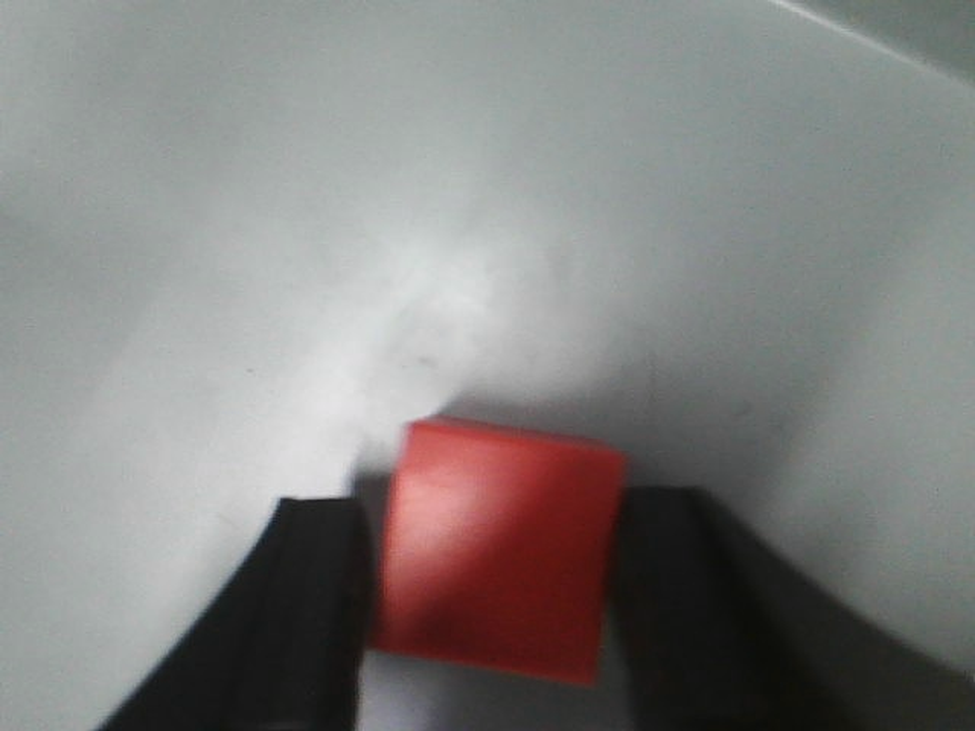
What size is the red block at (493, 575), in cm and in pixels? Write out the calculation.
True size: about 3.4 cm
Edges: (481, 665), (515, 429)
Size in the image = sqrt((515 - 481)^2 + (665 - 429)^2) = 238 px
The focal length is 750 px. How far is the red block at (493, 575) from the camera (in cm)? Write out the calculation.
Depth = focal length * true size / size in the image = 750 * 3.4 / 238 = 10.7 cm
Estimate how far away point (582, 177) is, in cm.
15.8
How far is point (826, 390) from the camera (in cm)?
15.2
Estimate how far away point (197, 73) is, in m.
0.168
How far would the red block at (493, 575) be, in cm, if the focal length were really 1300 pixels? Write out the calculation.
Depth = focal length * true size / size in the image = 1300 * 3.4 / 238 = 18.6 cm
